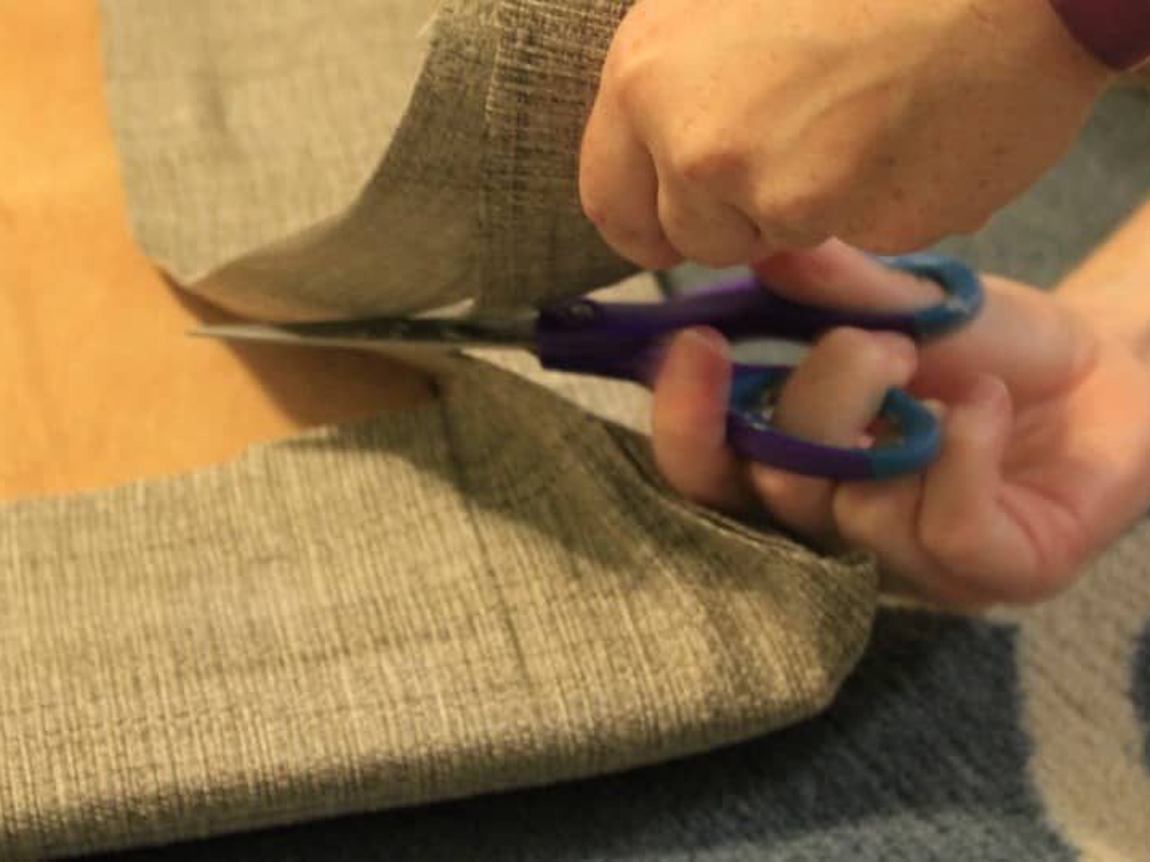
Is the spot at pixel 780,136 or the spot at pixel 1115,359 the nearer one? The spot at pixel 780,136.
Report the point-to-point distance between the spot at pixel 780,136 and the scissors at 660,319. 90 mm.
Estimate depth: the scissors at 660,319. 488 mm.
